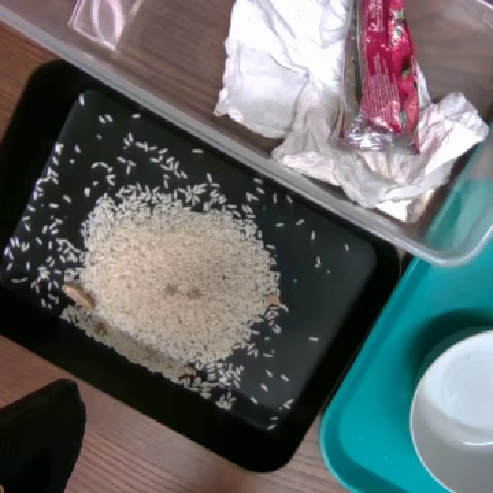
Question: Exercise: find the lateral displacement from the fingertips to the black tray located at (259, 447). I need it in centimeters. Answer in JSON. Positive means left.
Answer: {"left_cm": 2.8}

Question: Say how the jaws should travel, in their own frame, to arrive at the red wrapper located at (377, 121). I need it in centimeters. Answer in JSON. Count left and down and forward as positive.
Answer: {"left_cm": -4.6, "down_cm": -2.5, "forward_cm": 19.4}

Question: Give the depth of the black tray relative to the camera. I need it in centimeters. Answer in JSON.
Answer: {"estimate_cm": 32.9}

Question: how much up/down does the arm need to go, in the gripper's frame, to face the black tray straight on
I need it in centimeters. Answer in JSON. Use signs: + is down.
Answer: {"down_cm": 20.5}

